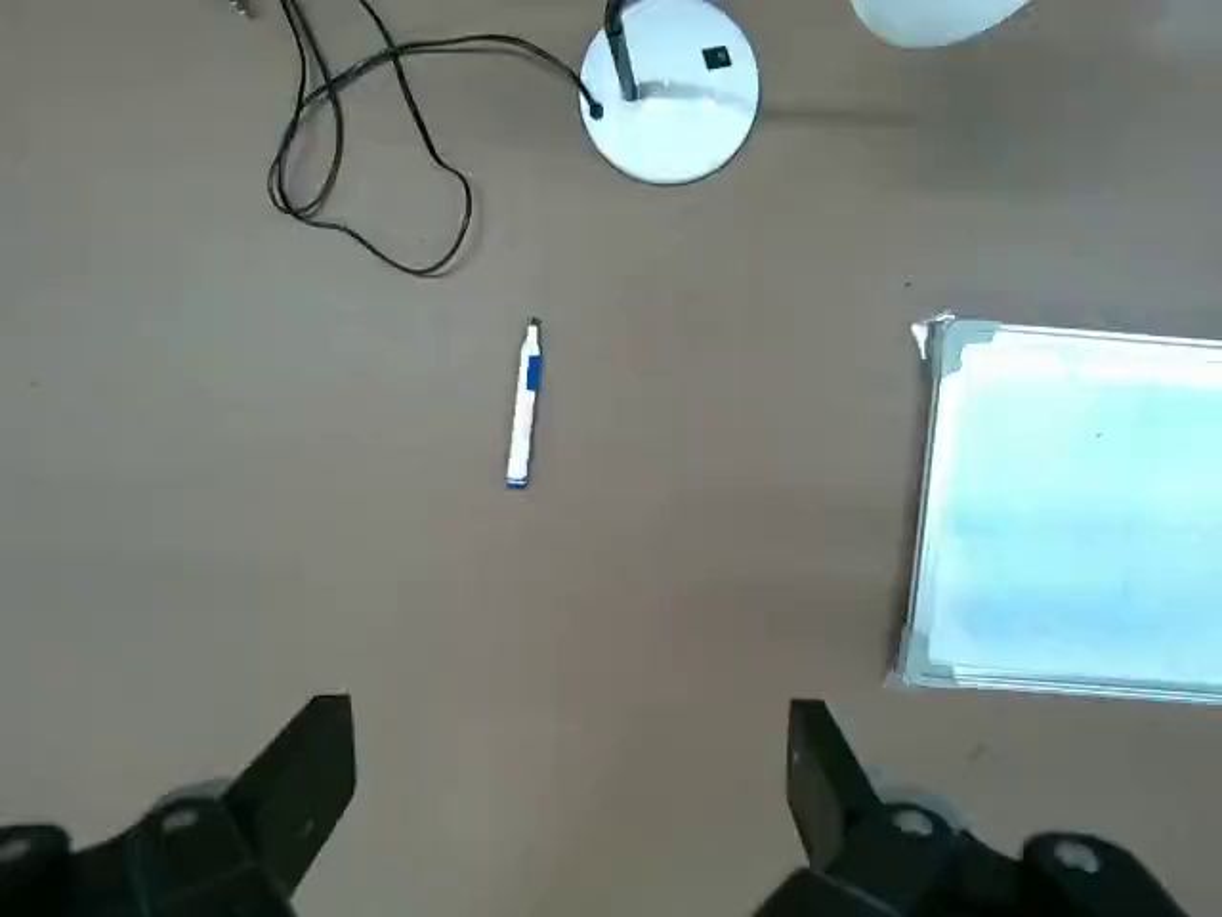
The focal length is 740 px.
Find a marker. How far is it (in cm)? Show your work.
Location: (531, 352)
Edges: (516, 488), (535, 317)
Size in pixels = √((535 - 516)² + (488 - 317)²) = 172 px
Actual size ≈ 13.7 cm
Depth = focal length · actual size / size in pixels = 740 · 13.7 / 172 = 58.9 cm
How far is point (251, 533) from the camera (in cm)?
61.0
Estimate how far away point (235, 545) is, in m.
0.61
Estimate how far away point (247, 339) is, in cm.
59.7
